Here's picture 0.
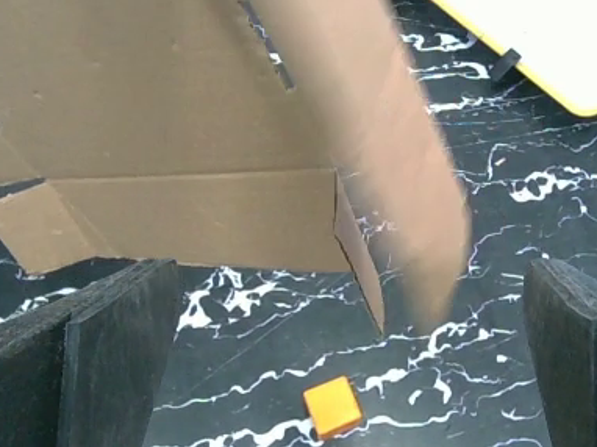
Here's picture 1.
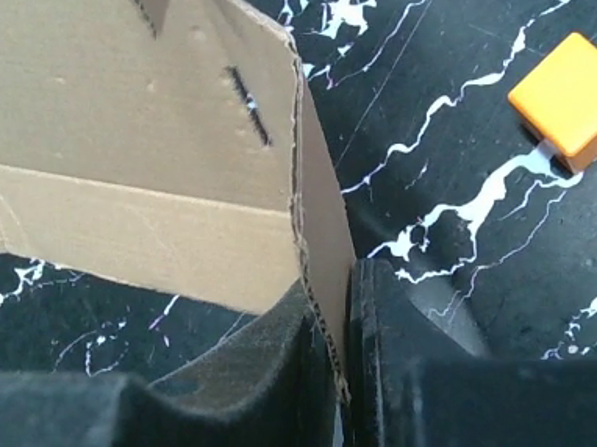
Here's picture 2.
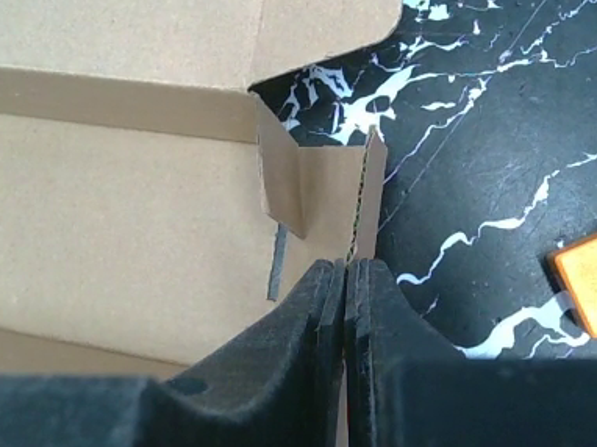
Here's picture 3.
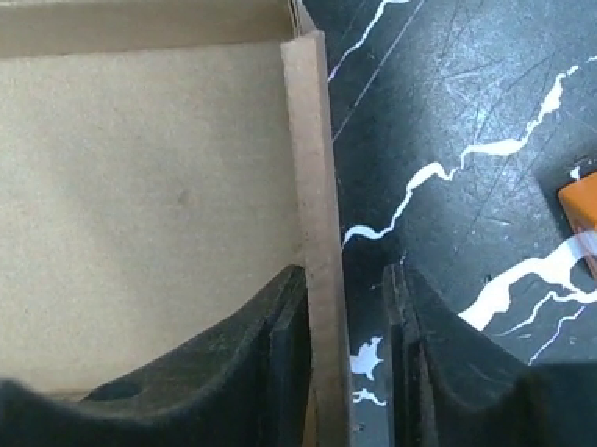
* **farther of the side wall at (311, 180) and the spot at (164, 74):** The spot at (164, 74).
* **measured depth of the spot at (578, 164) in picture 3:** 147 mm.
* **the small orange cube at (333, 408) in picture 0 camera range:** 386 mm.
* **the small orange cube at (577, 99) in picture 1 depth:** 171 mm.
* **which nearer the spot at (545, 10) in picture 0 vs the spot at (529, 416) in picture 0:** The spot at (529, 416) in picture 0.
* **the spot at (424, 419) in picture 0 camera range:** 407 mm.
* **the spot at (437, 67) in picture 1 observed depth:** 225 mm.
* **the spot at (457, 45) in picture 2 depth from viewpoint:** 223 mm.
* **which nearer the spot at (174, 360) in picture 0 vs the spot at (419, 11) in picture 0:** The spot at (174, 360) in picture 0.
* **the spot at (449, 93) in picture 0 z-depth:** 535 mm.
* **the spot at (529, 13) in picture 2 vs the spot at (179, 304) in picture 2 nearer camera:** The spot at (529, 13) in picture 2.
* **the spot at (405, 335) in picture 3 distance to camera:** 98 mm.
